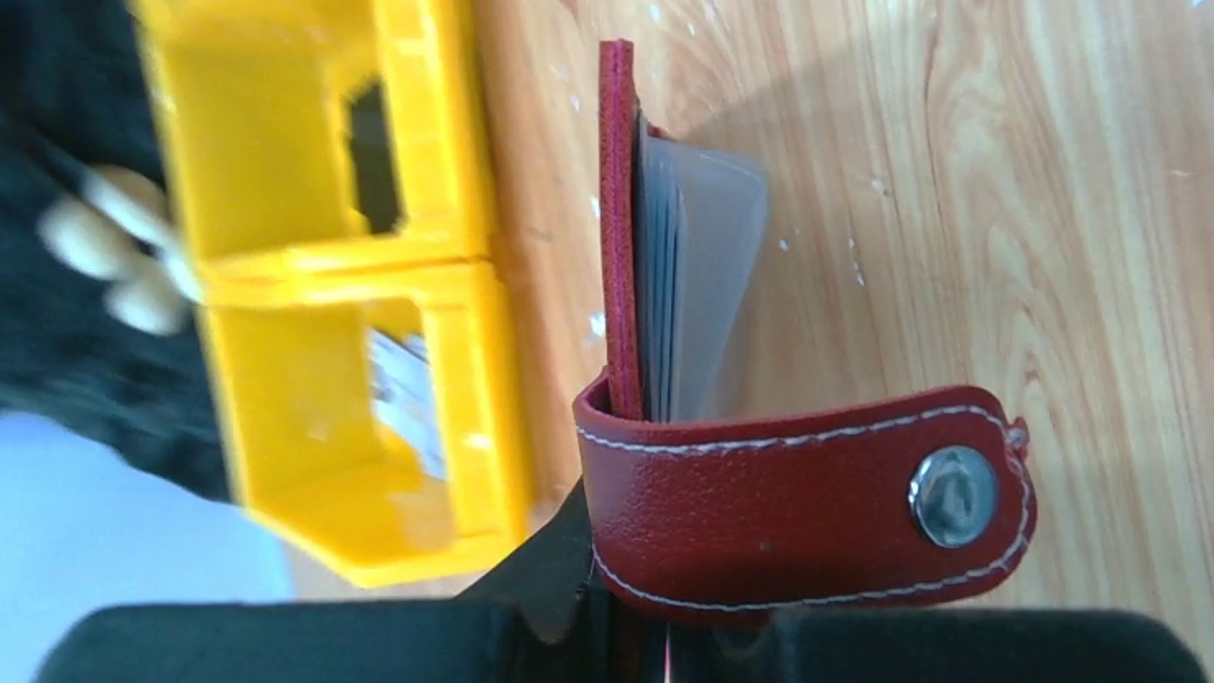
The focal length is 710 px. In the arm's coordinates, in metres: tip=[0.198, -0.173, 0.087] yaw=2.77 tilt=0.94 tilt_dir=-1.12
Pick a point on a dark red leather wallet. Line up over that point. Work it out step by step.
Dark red leather wallet: at (861, 504)
Where the gripper would land: (842, 406)
Gap right in the picture ≈ 0.068 m
Gap up in the picture ≈ 0.031 m, ignoring height (the point only appears below the landing spot because of the viewpoint)
Picture right, in the arm's axes = (cos(yaw), sin(yaw)) = (cos(2.77), sin(2.77)) = (-0.932, 0.363)
Picture up, in the arm's axes = (-sin(yaw), cos(yaw)) = (-0.363, -0.932)
Move = gap right × picture right + gap up × picture up = 0.068 × (-0.932, 0.363) + 0.031 × (-0.363, -0.932) = (-0.075, -0.004) m
Target = tip + move = (0.198, -0.173) + (-0.075, -0.004) = (0.123, -0.177) m
Length of the move = √((-0.075)² + (-0.004)²) = 0.075 m
Lined up already (within 0.02 m)? 0.075 ≥ 0.02, so no
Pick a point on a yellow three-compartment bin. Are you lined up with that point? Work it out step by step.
Yellow three-compartment bin: at (260, 56)
Where the gripper would land: (842, 406)
Gap right in the picture ≈ -0.303 m
Gap up in the picture ≈ 0.115 m
Picture right, in the arm's axes = (cos(yaw), sin(yaw)) = (cos(2.77), sin(2.77)) = (-0.932, 0.363)
Picture up, in the arm's axes = (-sin(yaw), cos(yaw)) = (-0.363, -0.932)
Move = gap right × picture right + gap up × picture up = -0.303 × (-0.932, 0.363) + 0.115 × (-0.363, -0.932) = (0.241, -0.217) m
Target = tip + move = (0.198, -0.173) + (0.241, -0.217) = (0.439, -0.390) m
Length of the move = √(0.241² + (-0.217)²) = 0.324 m
Lined up (within 0.02 m)? 0.324 ≥ 0.02, so no
